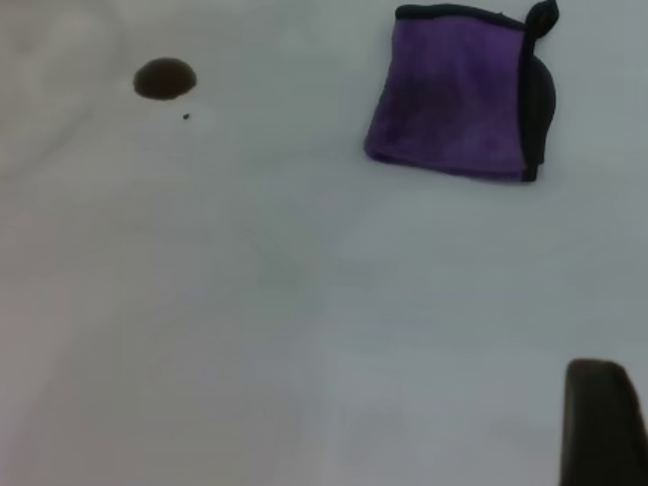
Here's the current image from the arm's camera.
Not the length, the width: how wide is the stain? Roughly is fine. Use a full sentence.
To grasp the stain, the gripper must open about 41 mm.

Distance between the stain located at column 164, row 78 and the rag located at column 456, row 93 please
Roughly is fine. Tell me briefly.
The stain and the rag are 192 mm apart.

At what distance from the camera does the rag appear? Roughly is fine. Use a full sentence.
The photo places the rag at a depth of 580 mm.

